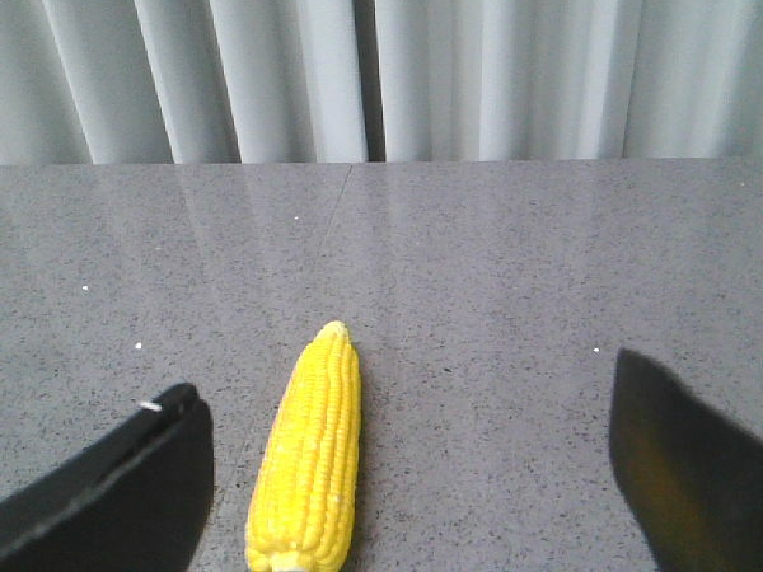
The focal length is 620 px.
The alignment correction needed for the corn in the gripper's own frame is 5.0 cm left and 13.8 cm down.
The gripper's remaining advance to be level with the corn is 15.8 cm.
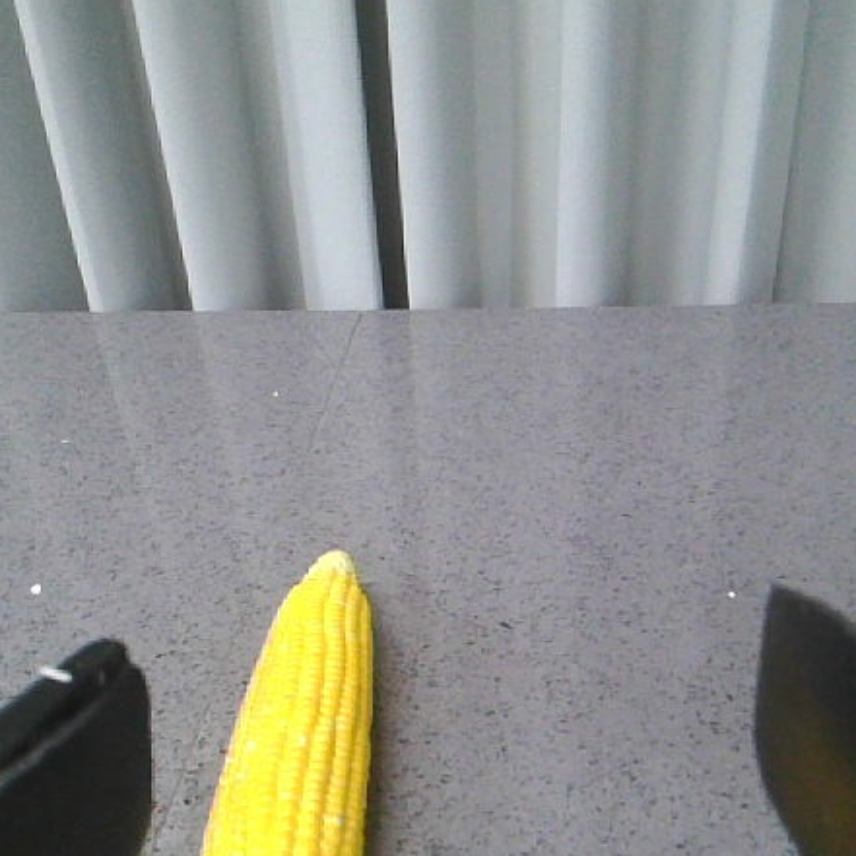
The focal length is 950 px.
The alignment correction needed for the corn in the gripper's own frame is 5.3 cm left and 13.9 cm down.
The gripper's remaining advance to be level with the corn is 16.6 cm.
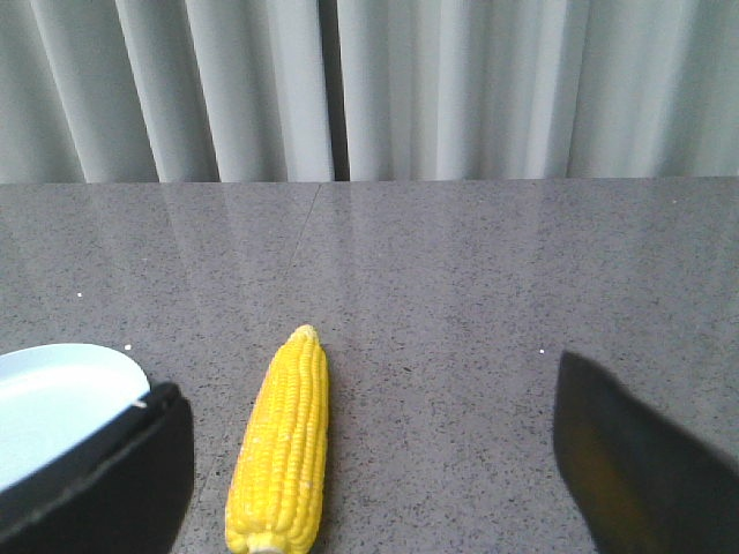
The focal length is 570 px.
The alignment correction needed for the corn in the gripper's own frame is 5.3 cm left and 13.7 cm down.
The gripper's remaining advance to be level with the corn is 16.6 cm.
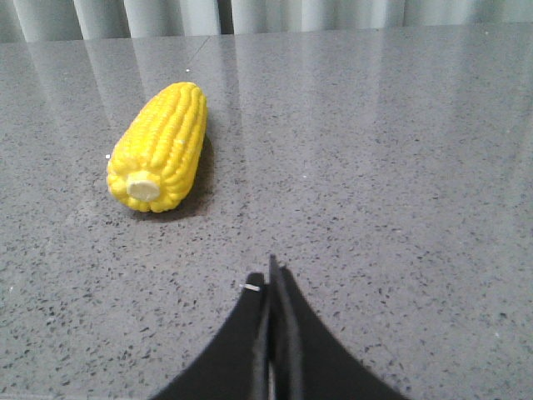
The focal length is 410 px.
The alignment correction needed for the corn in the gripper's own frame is 6.4 cm left and 1.1 cm up.
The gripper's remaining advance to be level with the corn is 13.1 cm.
